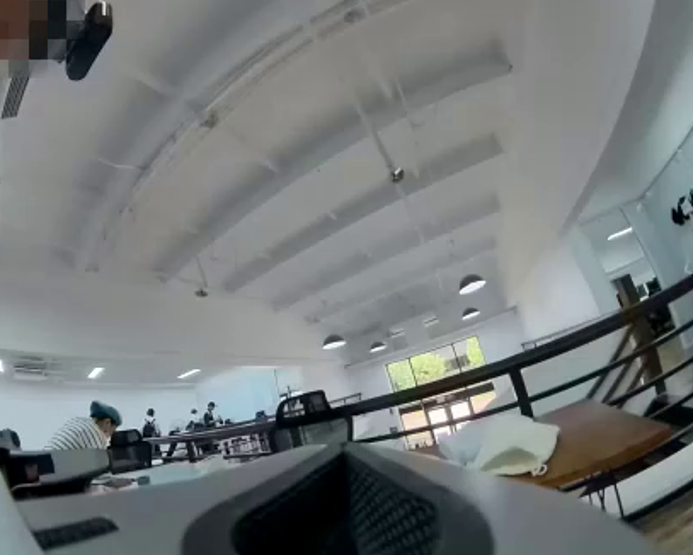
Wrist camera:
Q: what is distance of pixel (206, 240) to the camera
I need it in m.
A: 3.44 m.
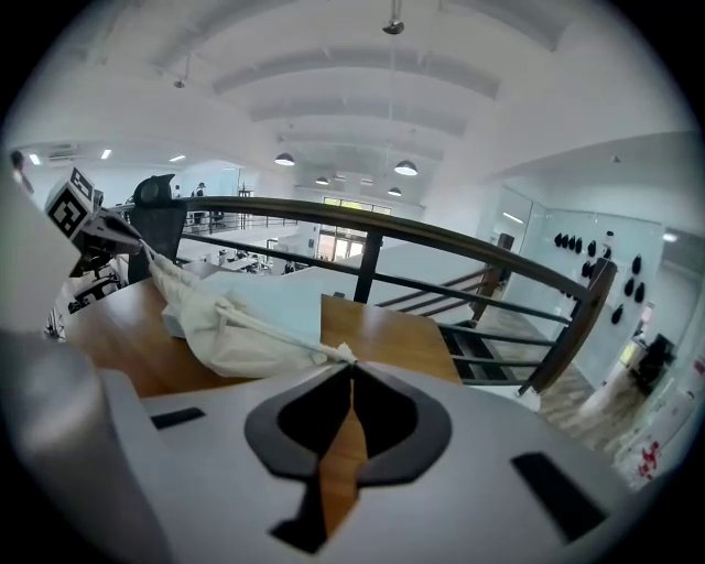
Q: what is distance of pixel (479, 278) to the camera
I need it in m.
A: 1.99 m.
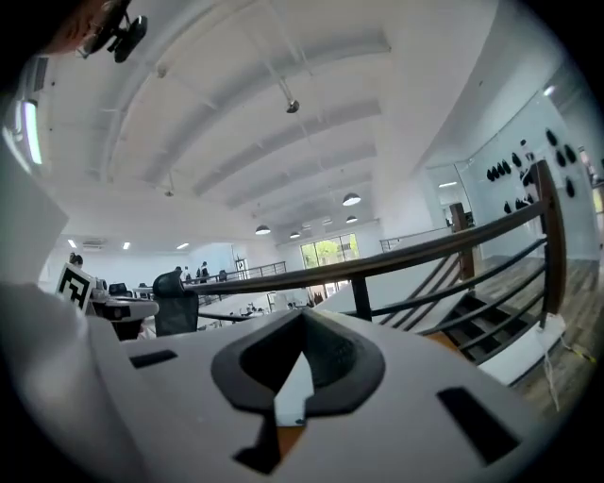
Q: what is distance of pixel (241, 186) to the camera
I need it in m.
A: 4.25 m.
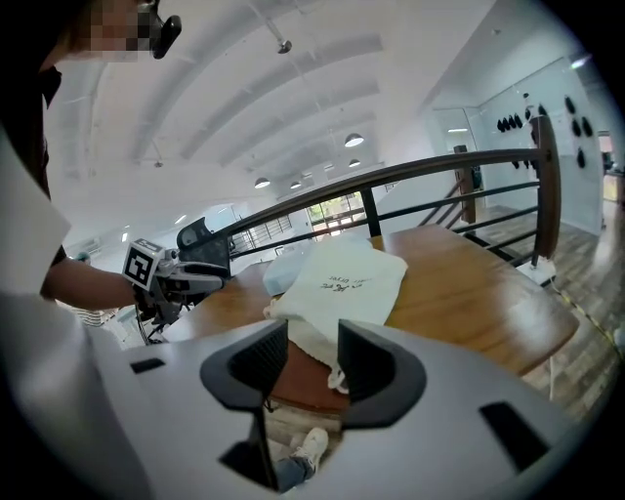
Q: what is distance of pixel (235, 148) to the camera
I need it in m.
A: 3.82 m.
